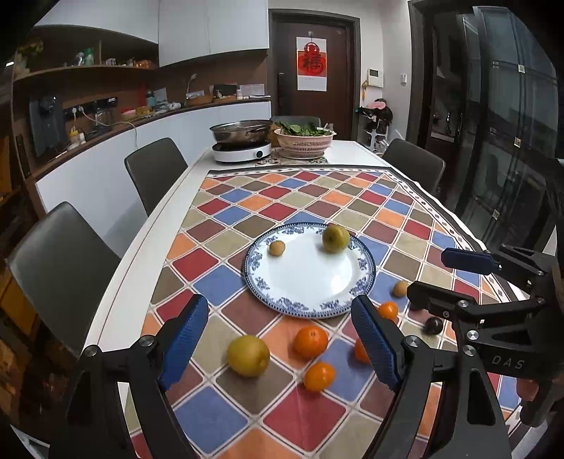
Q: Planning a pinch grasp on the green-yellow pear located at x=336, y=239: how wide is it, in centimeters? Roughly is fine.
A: Around 5 cm, I'd say.
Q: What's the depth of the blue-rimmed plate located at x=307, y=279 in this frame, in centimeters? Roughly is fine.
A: 33 cm from the camera.
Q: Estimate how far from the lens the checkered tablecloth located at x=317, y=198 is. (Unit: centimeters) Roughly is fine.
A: Roughly 56 cm from the viewpoint.
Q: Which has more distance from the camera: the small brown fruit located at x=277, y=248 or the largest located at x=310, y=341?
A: the small brown fruit
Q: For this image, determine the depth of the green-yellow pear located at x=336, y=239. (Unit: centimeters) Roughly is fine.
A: Looks like 36 cm.
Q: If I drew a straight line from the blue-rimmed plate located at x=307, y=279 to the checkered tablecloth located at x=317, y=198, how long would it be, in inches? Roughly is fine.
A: I get 11 in.
